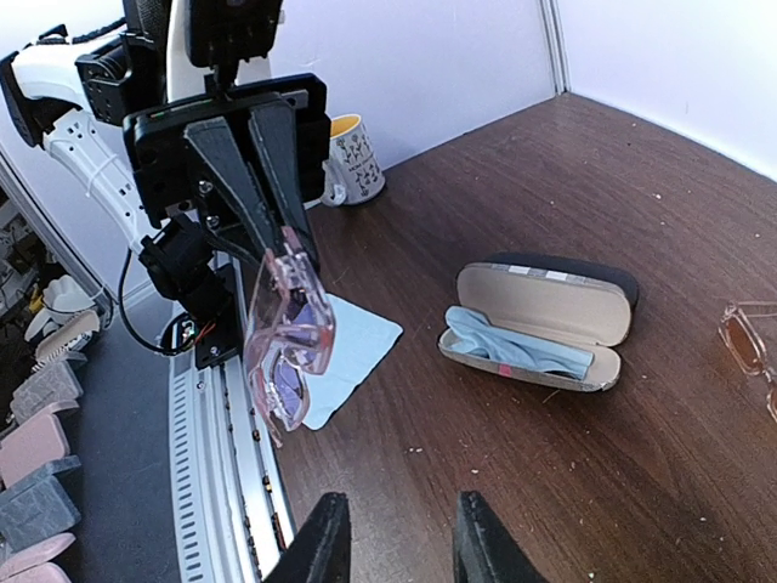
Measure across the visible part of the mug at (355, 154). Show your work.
True span ≈ 13.3 cm
Edges: (352, 205), (359, 116)
Apparent span = √((359 - 352)² + (205 - 116)²) = 89 px
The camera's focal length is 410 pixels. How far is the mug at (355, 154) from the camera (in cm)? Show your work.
Depth = focal length × true span / apparent span = 410 × 13.3 / 89 = 61.3 cm
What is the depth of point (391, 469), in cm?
31.6
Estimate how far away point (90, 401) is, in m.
0.49
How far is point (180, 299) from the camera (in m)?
0.47
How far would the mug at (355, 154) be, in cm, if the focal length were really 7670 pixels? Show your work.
Depth = focal length × true span / apparent span = 7670 × 13.3 / 89 = 1146.2 cm
